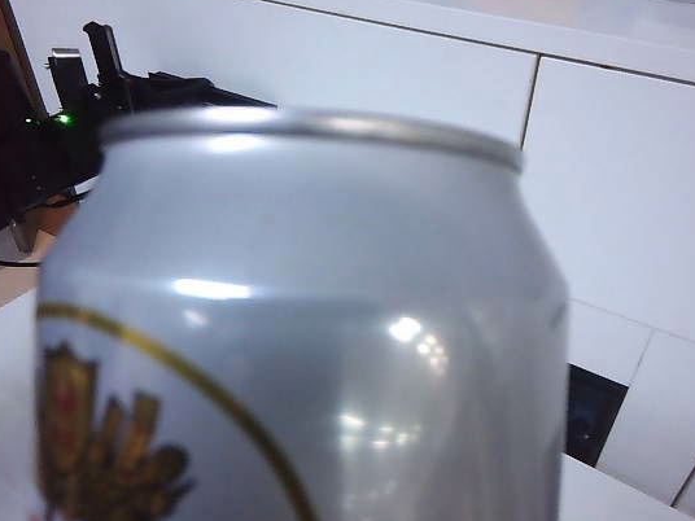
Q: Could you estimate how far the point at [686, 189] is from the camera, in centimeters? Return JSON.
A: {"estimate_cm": 38.1}
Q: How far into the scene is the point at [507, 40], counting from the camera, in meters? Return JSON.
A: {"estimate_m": 0.394}
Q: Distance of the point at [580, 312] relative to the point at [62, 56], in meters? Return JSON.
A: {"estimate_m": 0.504}
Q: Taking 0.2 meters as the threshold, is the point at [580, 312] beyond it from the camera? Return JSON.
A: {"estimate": true}
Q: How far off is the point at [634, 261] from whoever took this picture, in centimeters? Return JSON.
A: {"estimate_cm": 42.9}
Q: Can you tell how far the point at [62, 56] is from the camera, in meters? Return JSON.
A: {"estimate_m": 0.538}
